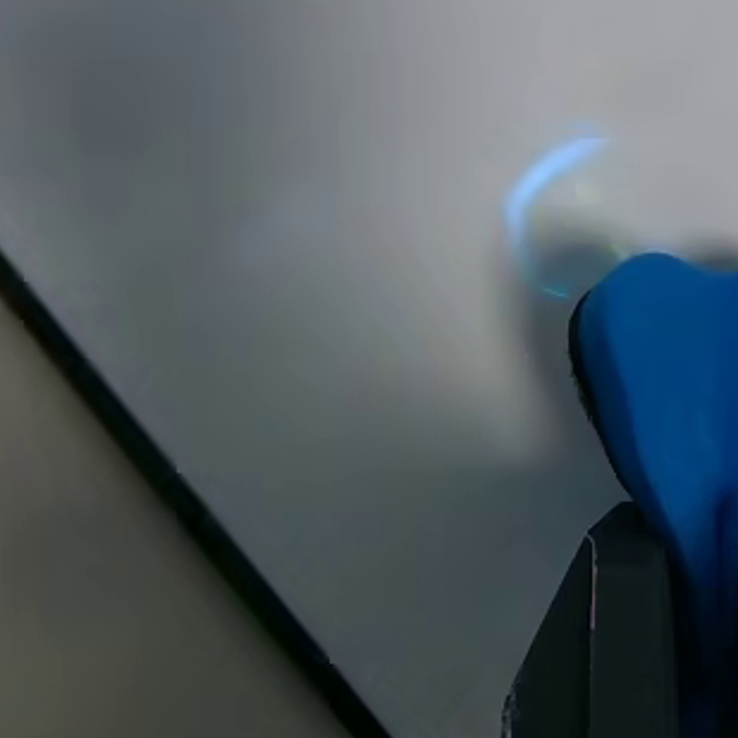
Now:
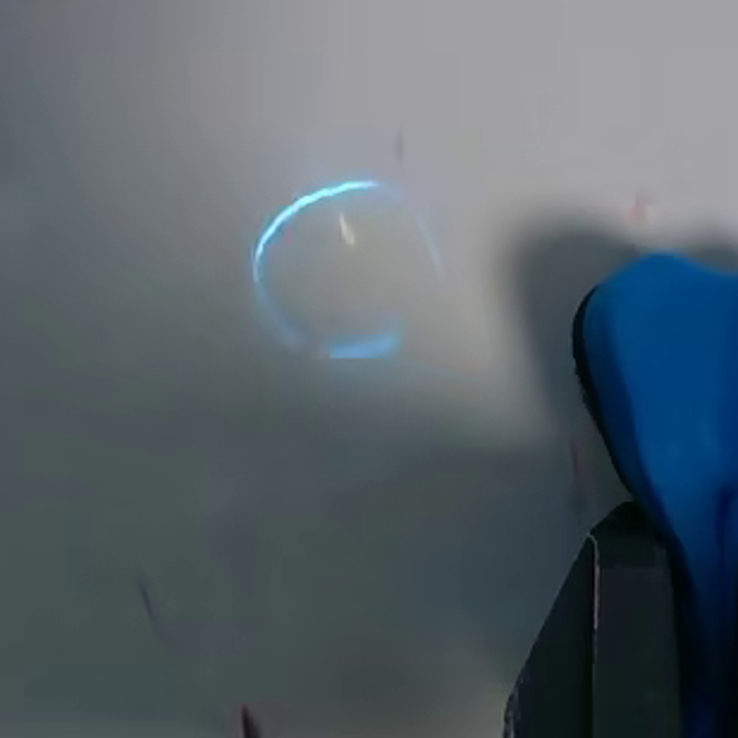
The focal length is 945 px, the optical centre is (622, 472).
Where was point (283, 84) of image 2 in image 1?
out of view
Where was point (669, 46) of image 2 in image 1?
out of view
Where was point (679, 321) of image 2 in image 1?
moved
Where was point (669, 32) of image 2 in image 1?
out of view
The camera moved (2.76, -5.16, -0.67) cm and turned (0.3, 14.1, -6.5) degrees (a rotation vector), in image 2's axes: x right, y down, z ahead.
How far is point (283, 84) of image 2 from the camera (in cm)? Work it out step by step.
Match in image 1: out of view, so can't triangulate
Estimated depth ≈ 12.1 cm
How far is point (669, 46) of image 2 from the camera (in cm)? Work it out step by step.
Match in image 1: out of view, so can't triangulate
Estimated depth ≈ 12.7 cm
